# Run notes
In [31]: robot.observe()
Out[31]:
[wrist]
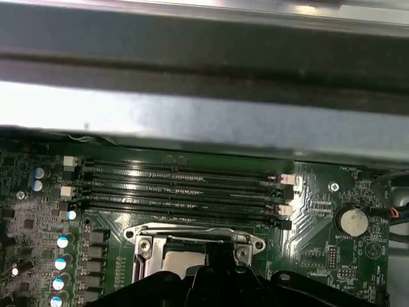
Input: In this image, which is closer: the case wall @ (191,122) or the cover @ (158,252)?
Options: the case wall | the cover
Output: the case wall
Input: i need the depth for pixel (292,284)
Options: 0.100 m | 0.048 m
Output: 0.100 m
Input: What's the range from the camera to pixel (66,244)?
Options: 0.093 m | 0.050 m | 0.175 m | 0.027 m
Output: 0.175 m
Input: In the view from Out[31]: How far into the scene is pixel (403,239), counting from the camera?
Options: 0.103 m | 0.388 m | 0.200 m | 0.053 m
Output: 0.200 m
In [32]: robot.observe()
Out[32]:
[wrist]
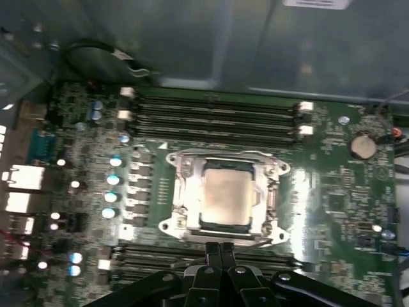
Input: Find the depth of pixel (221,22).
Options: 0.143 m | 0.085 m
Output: 0.143 m
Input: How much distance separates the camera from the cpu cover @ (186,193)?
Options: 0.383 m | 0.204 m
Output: 0.204 m
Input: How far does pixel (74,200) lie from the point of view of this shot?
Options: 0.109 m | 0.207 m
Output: 0.207 m
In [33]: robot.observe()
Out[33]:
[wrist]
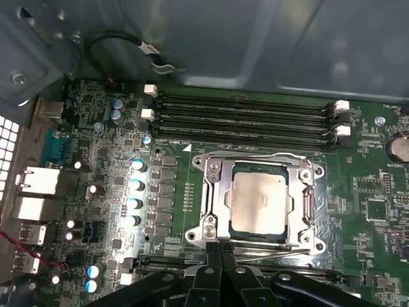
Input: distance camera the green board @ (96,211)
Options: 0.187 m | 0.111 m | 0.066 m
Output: 0.187 m
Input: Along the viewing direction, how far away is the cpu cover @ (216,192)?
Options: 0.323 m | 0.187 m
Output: 0.187 m
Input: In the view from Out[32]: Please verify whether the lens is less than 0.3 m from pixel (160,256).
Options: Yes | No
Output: Yes
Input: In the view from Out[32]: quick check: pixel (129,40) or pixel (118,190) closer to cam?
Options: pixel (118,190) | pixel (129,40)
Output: pixel (129,40)
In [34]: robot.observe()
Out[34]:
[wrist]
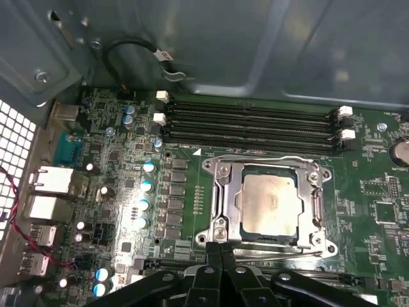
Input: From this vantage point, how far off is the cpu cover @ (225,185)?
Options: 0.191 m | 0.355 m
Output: 0.191 m
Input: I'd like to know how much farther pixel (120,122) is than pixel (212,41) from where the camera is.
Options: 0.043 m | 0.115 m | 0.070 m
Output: 0.043 m
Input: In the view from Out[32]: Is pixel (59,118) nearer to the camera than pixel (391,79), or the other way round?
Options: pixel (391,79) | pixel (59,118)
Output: pixel (391,79)
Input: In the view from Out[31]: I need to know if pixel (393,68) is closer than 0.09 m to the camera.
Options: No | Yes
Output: Yes
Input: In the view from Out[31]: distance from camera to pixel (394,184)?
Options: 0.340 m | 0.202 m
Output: 0.202 m
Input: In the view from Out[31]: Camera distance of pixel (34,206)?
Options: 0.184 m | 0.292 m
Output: 0.184 m
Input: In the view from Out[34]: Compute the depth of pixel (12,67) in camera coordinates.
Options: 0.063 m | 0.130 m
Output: 0.130 m
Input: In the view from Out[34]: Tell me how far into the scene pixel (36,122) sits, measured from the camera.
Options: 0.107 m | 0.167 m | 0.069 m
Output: 0.167 m
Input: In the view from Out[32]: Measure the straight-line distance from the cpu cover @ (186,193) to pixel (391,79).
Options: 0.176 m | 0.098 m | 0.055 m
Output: 0.176 m
